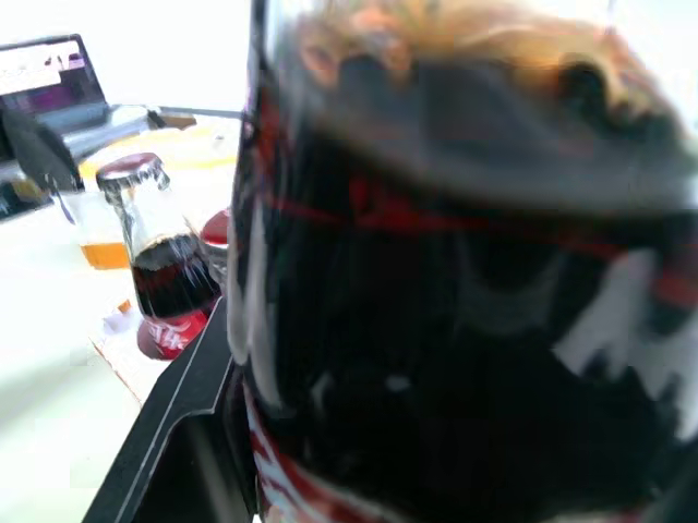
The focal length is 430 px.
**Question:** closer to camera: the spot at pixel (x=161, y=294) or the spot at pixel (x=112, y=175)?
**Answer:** Closer: the spot at pixel (x=112, y=175)

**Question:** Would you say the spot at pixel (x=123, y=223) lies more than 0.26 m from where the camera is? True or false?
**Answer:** False

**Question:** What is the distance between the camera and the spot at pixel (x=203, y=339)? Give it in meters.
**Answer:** The spot at pixel (x=203, y=339) sits about 0.069 m away.

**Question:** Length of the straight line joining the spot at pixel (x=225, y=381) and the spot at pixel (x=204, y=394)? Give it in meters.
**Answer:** The distance is about 0.003 m.

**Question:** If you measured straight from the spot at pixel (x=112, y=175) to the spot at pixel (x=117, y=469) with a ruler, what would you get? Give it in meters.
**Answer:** About 0.162 m.

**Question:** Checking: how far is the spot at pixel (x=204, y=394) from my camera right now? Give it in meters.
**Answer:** 0.060 m from the camera.

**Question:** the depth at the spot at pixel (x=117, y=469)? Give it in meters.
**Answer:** It's about 0.054 m away.

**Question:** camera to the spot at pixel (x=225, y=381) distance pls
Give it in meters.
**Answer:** Roughly 0.062 m from the viewpoint.

